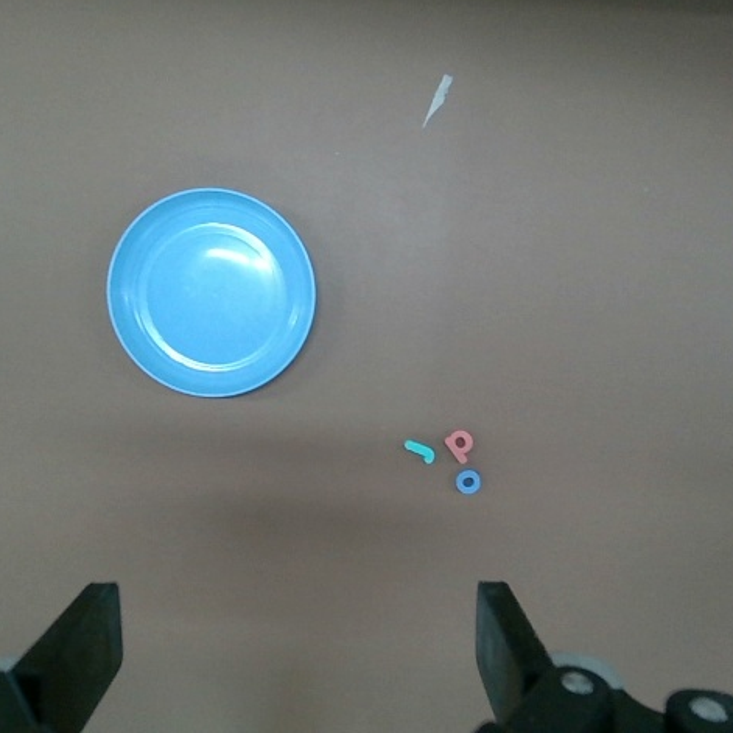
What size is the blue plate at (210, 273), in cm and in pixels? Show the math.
Real size: about 19.9 cm
Edge pixels: (211, 189), (211, 396)
Size in pixels = 396 - 189 = 207 px
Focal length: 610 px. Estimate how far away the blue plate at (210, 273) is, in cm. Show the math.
Distance from the camera = focal length * real size / size in pixels = 610 * 19.9 / 207 = 58.6 cm
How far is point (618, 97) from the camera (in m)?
0.590
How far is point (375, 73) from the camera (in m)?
0.586
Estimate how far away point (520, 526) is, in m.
0.629
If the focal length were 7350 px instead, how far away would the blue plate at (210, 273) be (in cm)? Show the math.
Distance from the camera = focal length * real size / size in pixels = 7350 * 19.9 / 207 = 706.6 cm
